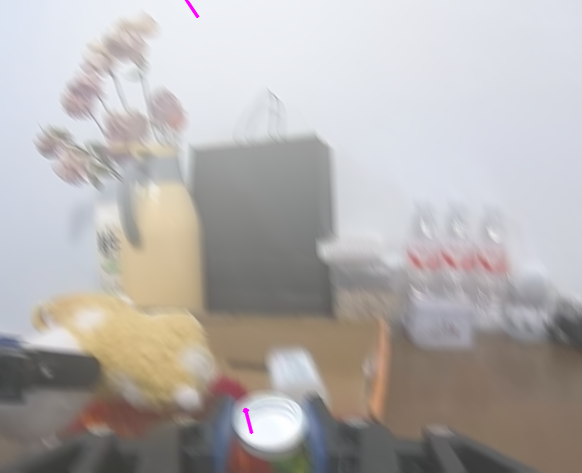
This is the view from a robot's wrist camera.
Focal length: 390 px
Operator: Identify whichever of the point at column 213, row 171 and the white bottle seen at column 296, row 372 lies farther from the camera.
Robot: the point at column 213, row 171
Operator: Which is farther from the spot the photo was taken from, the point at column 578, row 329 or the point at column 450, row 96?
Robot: the point at column 450, row 96
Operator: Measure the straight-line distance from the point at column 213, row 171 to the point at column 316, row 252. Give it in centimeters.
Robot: 24.0 centimetres
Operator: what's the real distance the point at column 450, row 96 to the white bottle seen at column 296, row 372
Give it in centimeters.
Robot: 60.4 centimetres
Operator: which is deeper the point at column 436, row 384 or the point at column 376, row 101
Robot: the point at column 376, row 101
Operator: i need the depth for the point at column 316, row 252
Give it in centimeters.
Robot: 62.9 centimetres
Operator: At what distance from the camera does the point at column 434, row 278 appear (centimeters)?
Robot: 63.8 centimetres
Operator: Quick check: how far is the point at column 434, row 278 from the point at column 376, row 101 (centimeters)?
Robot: 34.3 centimetres
